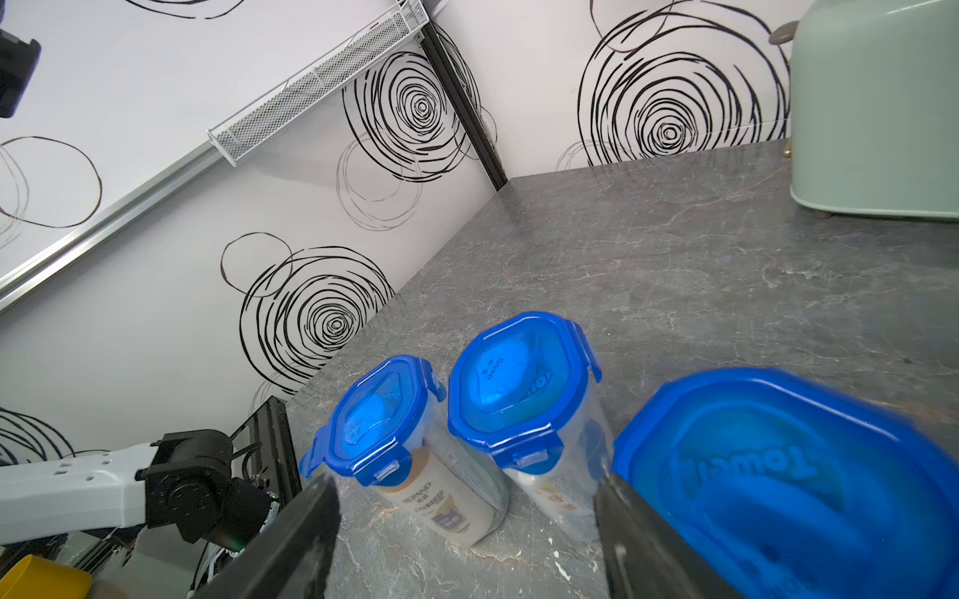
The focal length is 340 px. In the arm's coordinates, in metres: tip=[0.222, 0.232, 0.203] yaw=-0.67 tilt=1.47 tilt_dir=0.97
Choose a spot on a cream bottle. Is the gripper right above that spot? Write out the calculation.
Cream bottle: pixel (448, 510)
Where the gripper would land: below the image
Error right in the image ≈ -0.104 m
Error up in the image ≈ 0.080 m
Image right, in the arm's axes = (cos(yaw), sin(yaw)) = (cos(-0.67), sin(-0.67)) = (0.784, -0.621)
Image up, in the arm's axes = (-sin(yaw), cos(yaw)) = (0.621, 0.784)
Move = error right × image right + error up × image up = -0.104 × (0.784, -0.621) + 0.080 × (0.621, 0.784) = (-0.032, 0.127) m
Target = tip + move = (0.222, 0.232) + (-0.032, 0.127) = (0.190, 0.359) m
Distance to move = √((-0.032)² + 0.127²) = 0.131 m
Lined up (within 0.02 m)? 0.131 ≥ 0.02, so no
